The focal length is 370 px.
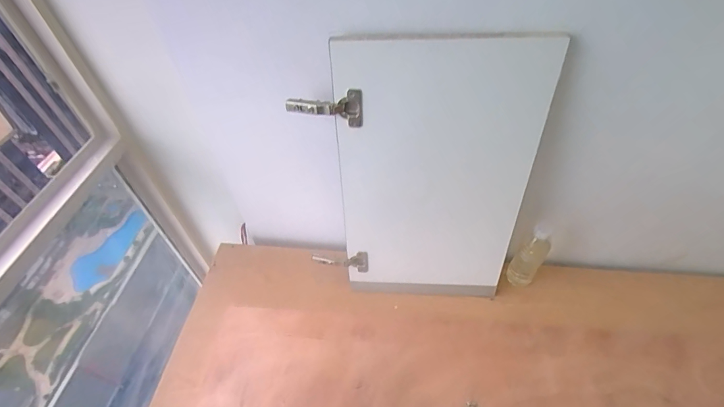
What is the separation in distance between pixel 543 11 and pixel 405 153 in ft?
1.044

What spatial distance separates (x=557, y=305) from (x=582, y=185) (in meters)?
0.261

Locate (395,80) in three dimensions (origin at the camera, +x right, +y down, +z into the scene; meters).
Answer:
(0.051, -0.183, 0.558)

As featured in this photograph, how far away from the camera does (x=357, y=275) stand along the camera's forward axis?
817mm

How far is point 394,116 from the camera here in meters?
0.610

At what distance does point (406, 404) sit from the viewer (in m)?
0.713

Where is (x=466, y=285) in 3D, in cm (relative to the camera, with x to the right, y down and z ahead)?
(23.1, 18.0, 82.1)

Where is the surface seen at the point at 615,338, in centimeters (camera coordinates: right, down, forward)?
(51.0, 27.2, 75.0)

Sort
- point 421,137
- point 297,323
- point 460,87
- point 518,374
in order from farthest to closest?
point 297,323 → point 518,374 → point 421,137 → point 460,87

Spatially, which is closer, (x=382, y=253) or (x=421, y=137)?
(x=421, y=137)

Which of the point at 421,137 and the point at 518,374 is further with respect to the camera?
the point at 518,374

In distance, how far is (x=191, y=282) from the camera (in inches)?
41.94

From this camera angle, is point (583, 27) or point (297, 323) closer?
point (583, 27)

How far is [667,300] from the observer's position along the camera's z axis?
78.8cm

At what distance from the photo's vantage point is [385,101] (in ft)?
1.909

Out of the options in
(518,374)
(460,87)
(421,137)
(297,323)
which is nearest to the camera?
(460,87)

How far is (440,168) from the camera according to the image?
0.696m

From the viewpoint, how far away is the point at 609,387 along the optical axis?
700mm

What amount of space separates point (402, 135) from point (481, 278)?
372 mm

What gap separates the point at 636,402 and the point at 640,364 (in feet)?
0.245

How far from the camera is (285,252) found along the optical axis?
913 millimetres

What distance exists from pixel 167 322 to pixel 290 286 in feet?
1.416

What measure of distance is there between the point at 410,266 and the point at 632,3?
605mm
